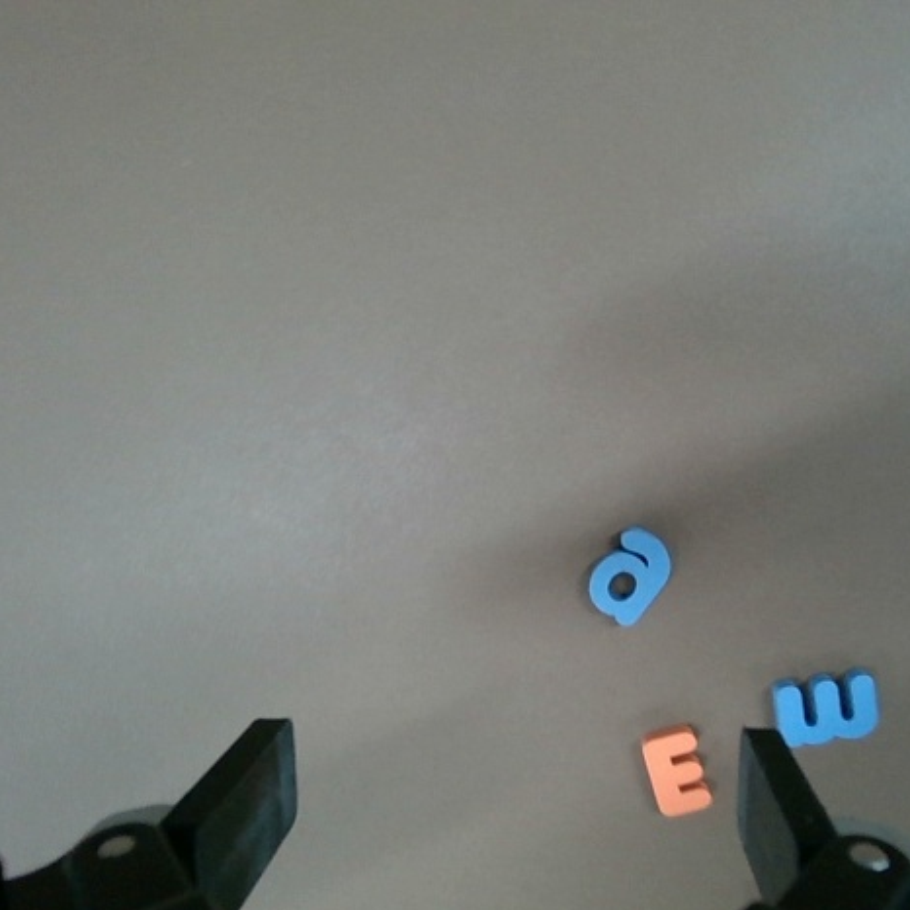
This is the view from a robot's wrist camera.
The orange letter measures 2 centimeters across.
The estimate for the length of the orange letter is 3 centimeters.
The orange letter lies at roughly 29 centimeters from the camera.
